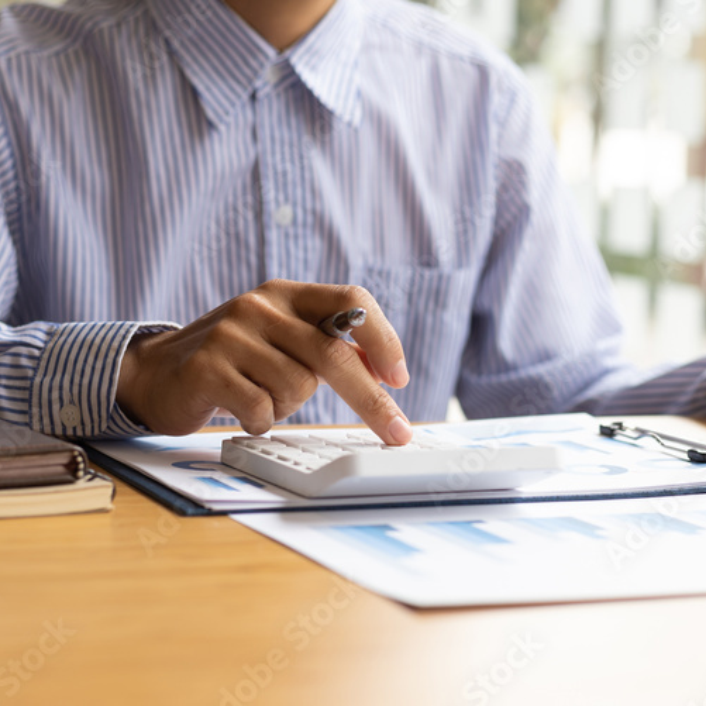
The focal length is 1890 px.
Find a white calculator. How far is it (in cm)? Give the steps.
Location: (386, 464)
Edge pixels: (223, 458), (558, 469)
Span in the image = sqrt((558 - 223)^2 + (469 - 458)^2) = 335 px
Actual span ≈ 16.8 cm
Distance from the camera = focal length * actual span / span in the image = 1890 * 16.8 / 335 = 94.8 cm
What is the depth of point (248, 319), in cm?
104.6
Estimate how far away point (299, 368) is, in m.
1.030
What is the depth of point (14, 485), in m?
0.911
